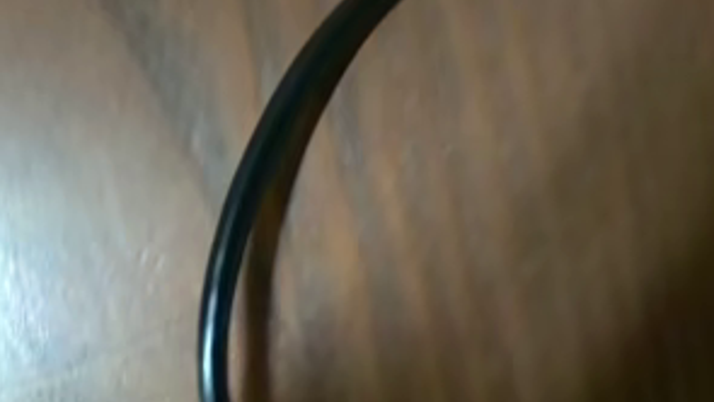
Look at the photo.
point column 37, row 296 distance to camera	0.12 meters
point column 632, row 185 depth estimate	0.12 meters
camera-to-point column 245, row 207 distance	0.12 meters
